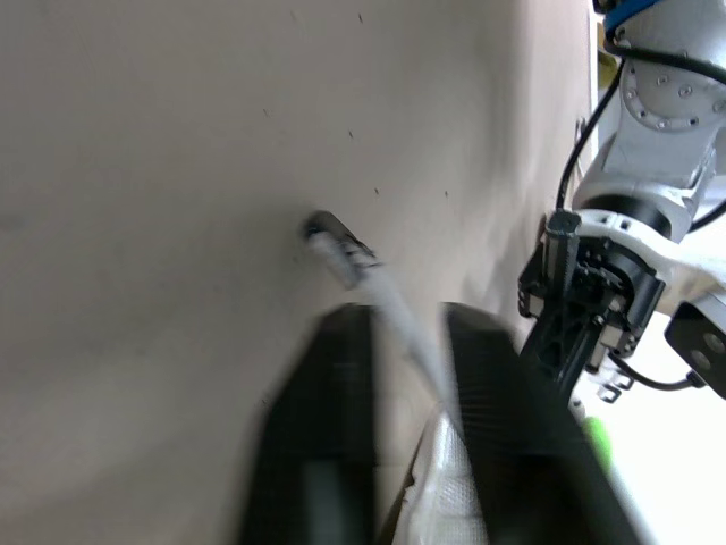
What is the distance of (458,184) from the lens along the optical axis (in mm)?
195

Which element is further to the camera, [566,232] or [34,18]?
[566,232]

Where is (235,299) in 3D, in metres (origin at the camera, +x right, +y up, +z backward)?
(-0.026, -0.005, -0.091)

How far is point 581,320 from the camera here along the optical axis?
0.203m

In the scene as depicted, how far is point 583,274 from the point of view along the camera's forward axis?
0.209m

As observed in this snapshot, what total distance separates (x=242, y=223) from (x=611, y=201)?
0.707 feet

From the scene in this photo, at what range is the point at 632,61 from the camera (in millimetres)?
225

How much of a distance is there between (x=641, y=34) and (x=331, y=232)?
8.35 inches

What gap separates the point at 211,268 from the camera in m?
0.086

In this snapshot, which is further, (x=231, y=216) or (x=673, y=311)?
(x=673, y=311)

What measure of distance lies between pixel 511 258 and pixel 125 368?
0.244 meters

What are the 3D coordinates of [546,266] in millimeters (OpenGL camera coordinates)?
(84, 3, -205)

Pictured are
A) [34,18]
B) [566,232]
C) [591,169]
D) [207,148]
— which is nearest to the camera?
[34,18]

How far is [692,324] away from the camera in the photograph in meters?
0.200

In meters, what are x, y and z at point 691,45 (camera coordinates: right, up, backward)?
(0.155, 0.107, -0.207)

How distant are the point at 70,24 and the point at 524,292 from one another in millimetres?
210

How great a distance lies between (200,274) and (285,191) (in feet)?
0.092

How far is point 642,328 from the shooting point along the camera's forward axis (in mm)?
204

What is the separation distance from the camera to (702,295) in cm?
19.4

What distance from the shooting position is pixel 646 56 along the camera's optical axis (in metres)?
0.217

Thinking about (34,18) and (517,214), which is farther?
(517,214)

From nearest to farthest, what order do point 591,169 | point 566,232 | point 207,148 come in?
point 207,148 < point 566,232 < point 591,169
